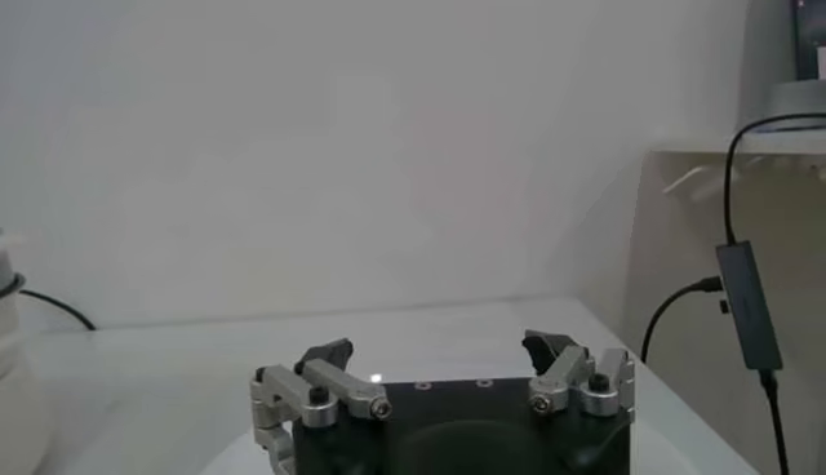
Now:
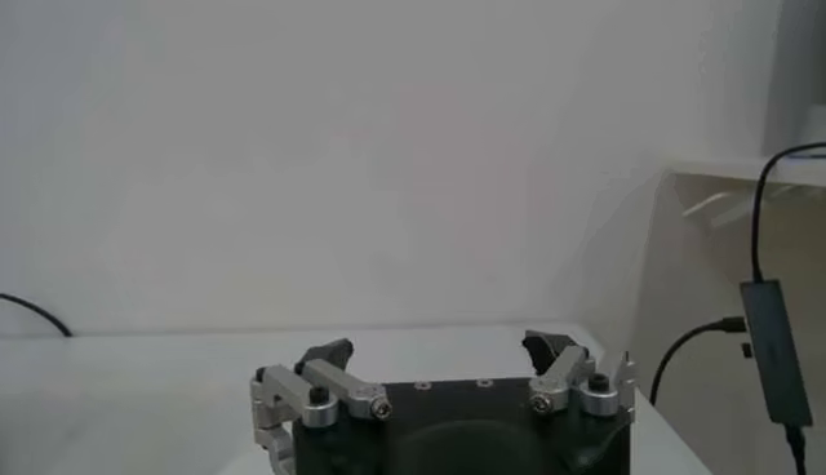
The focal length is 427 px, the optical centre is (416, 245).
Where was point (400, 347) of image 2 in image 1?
[408, 325]
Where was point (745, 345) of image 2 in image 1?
[722, 302]
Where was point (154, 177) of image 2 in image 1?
[168, 175]
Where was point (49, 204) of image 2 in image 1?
[69, 204]
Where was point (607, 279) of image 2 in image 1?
[598, 254]
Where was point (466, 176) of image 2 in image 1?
[463, 162]
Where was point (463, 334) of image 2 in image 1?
[466, 311]
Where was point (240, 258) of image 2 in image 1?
[253, 249]
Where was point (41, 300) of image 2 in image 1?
[65, 296]
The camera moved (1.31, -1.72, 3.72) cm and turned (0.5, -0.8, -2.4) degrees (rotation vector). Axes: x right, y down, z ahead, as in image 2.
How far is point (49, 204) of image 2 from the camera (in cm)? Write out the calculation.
Same point in image 1: (69, 204)
Lens distortion: small
Without the rotation = (69, 204) rotated by (-0.5, 0.8, 2.4) degrees = (81, 194)
Shift in x = 81 - 49 = 32 px
Pixels from centre = 81 - 416 = -335 px
Depth = (focal length * move right - pixels from centre * move ahead) / shift = (427 * 1.31 - (-335) * 3.72) / 32 = (559.37 - (-1246.2)) / 32 = 1805.57 / 32 = 56.4 cm
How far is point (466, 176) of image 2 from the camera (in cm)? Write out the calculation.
Same point in image 1: (463, 162)
Lens distortion: small
Without the rotation = (463, 162) rotated by (-0.5, 0.8, 2.4) degrees = (472, 168)
Shift in y = 168 - 176 = -8 px, too small to triangulate
Depth ~ 55.1 cm
